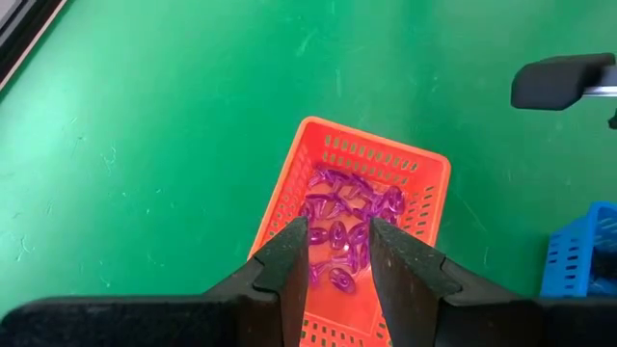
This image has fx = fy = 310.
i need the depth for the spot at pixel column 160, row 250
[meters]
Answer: around 0.263 m
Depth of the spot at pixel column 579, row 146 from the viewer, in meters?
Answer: around 0.287 m
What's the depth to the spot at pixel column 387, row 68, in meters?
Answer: around 0.314 m
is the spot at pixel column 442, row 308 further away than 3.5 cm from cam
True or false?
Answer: true
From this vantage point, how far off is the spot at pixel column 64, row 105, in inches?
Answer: around 12.0 in
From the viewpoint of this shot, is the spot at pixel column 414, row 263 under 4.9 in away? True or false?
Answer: true
